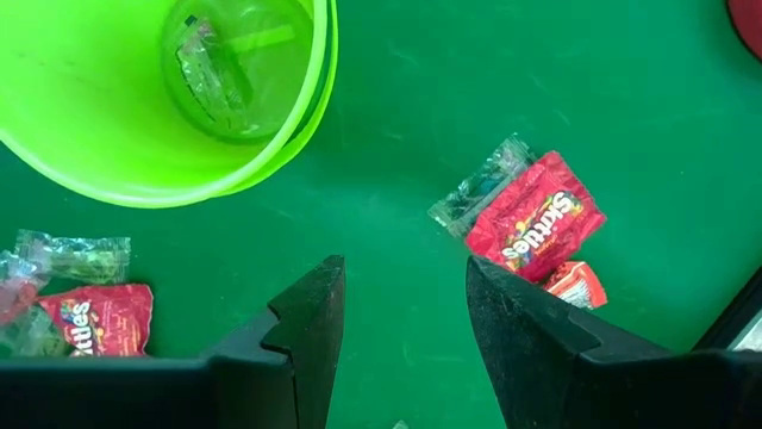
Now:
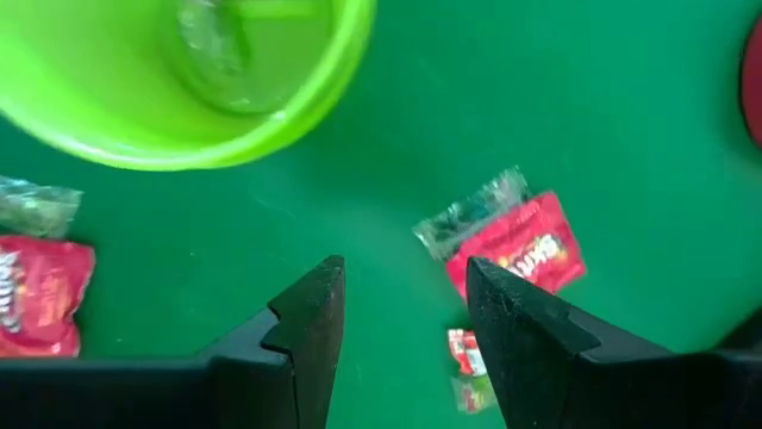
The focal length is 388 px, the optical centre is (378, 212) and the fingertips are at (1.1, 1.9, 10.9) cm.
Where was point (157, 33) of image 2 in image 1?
[165, 86]
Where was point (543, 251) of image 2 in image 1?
[558, 209]
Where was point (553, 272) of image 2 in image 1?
[572, 226]
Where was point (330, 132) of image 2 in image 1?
[330, 134]
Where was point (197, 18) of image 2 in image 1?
[192, 64]
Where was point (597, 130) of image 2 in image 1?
[587, 81]
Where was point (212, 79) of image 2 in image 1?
[219, 115]
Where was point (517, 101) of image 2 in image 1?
[502, 71]
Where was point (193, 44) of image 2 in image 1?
[197, 88]
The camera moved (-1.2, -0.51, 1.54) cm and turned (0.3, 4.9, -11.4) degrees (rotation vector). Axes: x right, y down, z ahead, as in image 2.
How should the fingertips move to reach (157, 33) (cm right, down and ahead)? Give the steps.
Same point in image 1: (165, 86)
Lens distortion: small
With the camera's turn undone = (165, 86) rotated by (-0.3, -4.9, 11.4) degrees = (151, 37)
Parallax in x = 151 - 157 = -6 px, too small to triangulate
Depth ≈ 22.5 cm
Right of the camera ≈ -13.0 cm
Down from the camera ≈ -10.5 cm
From the fingertips = (right, down, depth) - fingertips = (-13.0, -10.5, 22.5) - (1.1, 1.9, 10.9) = (-14.1, -12.4, 11.6) cm
If I closed now, would that point be between the fingertips? no
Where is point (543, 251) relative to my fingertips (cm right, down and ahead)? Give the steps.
Same point in image 1: (558, 209)
Lens distortion: small
With the camera's turn undone = (558, 209) rotated by (-0.3, -4.9, 11.4) degrees = (516, 242)
Parallax in x = 516 - 543 = -27 px
Pixels from centre = 516 - 378 = 138 px
Depth = (focal length × move right - pixels from centre × move ahead) / parallax = (388 × (-1.2) - 138 × 1.54) / (-27) = (-465.6 - 212.52) / (-27) = -678.12 / (-27) = 25.1 cm
Right of the camera = (x - centre x) × depth / focal length = (543 - 378) × 25.1 / 388 = 10.7 cm
Down from the camera = (y - centre y) × depth / focal length = (251 - 212) × 25.1 / 388 = 2.5 cm
From the fingertips = (right, down, depth) - fingertips = (10.7, 2.5, 25.1) - (1.1, 1.9, 10.9) = (9.6, 0.6, 14.2) cm
If I closed now, would that point be between the fingertips? no
